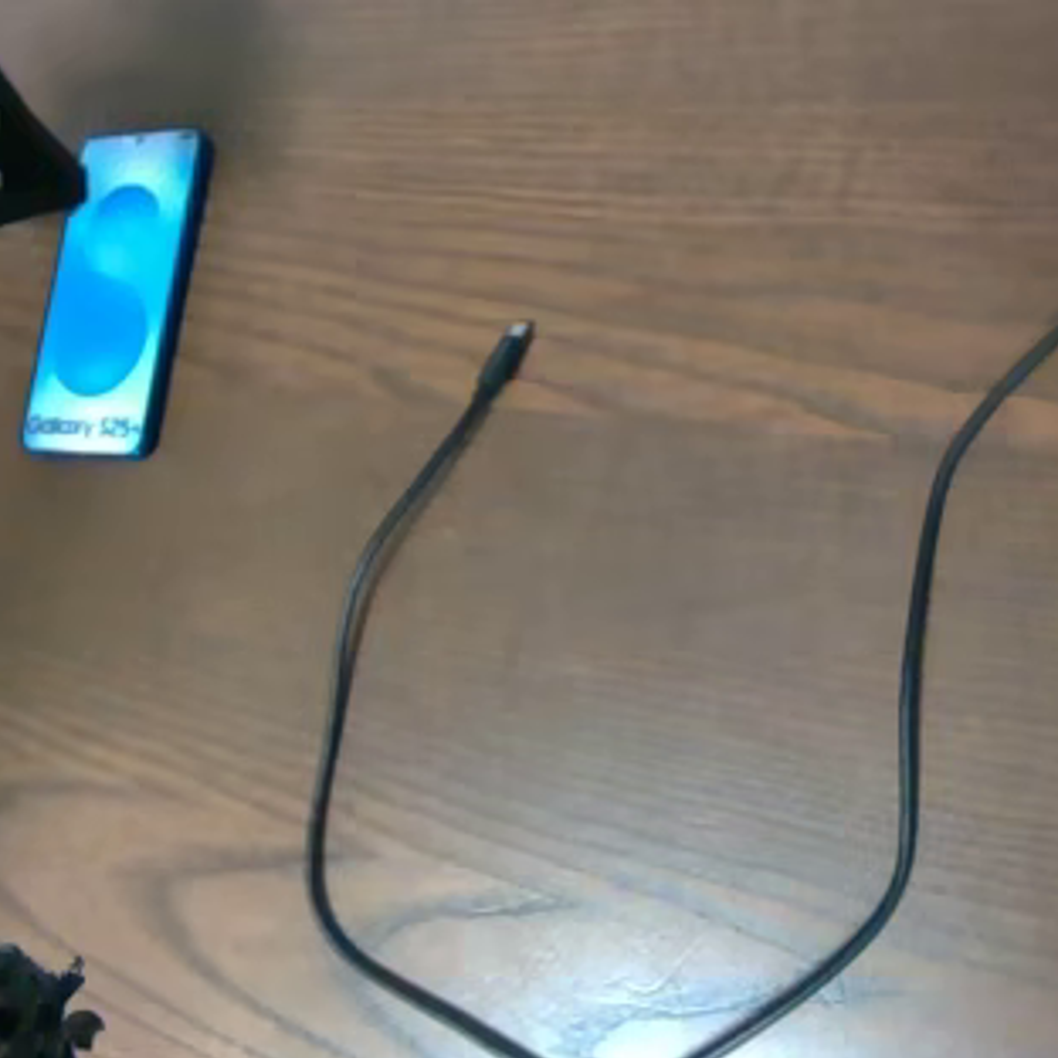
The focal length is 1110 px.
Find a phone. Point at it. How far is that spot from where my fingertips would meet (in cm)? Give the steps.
Where the fingertips would meet: pixel (560, 1010), depth ≈ 9.5 cm
Phone: pixel (93, 412), depth ≈ 49.2 cm
Ahead = object depth - fingertip depth = 49.2 - 9.5 = 39.7 cm
Right of the fingertips ≈ -21.0 cm
Down from the fingertips ≈ -12.2 cm
Straight-line distance = sqrt(ahead^2 + right^2 + down^2) = sqrt(39.7^2 + (-21.0)^2 + (-12.2)^2) = 46.5 cm
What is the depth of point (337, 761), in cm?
43.5
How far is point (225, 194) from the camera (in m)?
0.496
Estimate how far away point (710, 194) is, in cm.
41.5
